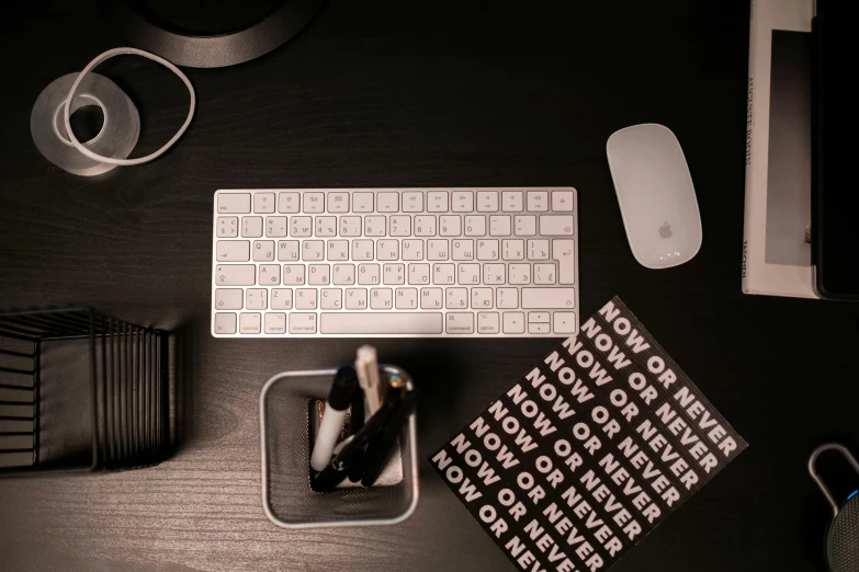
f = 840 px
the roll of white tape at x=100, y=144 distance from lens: 0.641 m
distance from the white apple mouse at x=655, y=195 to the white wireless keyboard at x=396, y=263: 0.204 m
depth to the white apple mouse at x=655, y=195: 0.639 m
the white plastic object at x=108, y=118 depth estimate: 0.644 m
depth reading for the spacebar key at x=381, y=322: 0.633 m
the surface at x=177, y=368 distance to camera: 0.638 m
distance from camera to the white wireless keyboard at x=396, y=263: 0.636 m
